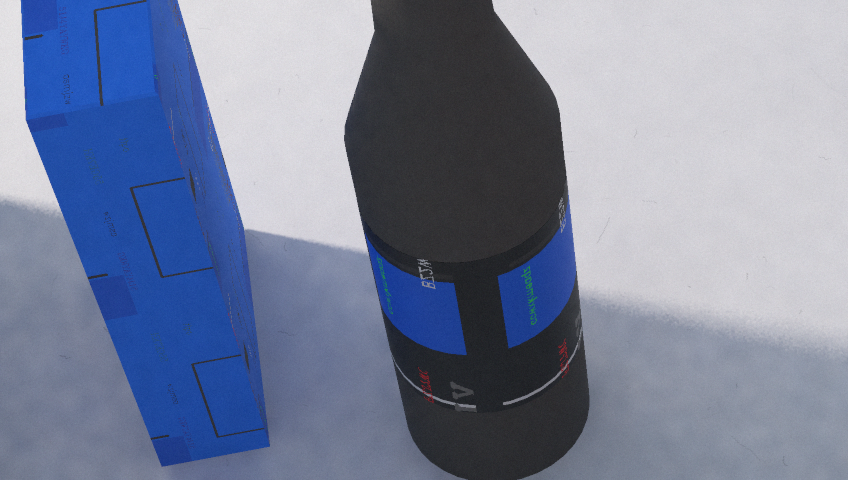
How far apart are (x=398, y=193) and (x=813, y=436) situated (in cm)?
18.1

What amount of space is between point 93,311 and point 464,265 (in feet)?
0.64

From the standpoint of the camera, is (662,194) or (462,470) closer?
(462,470)

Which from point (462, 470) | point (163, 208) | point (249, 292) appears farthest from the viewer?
point (249, 292)

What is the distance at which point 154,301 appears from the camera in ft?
2.14

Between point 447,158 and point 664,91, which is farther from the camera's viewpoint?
point 664,91

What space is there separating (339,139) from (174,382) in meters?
0.15

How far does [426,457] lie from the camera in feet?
2.33

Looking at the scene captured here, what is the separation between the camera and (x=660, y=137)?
782mm

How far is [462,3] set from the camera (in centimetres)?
55.8

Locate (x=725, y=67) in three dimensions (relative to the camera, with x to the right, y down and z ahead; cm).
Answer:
(10.8, -6.2, 79.8)

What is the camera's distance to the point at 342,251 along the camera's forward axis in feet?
2.52

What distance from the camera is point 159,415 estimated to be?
698 millimetres

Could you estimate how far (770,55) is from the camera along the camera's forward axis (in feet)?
2.62

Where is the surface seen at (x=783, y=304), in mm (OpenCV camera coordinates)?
(118, 21, 732)

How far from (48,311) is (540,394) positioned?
19.1 centimetres

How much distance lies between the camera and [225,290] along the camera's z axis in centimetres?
66.8

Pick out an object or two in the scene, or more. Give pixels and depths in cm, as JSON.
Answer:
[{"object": "box", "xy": [149, 214], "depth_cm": 62.2}]
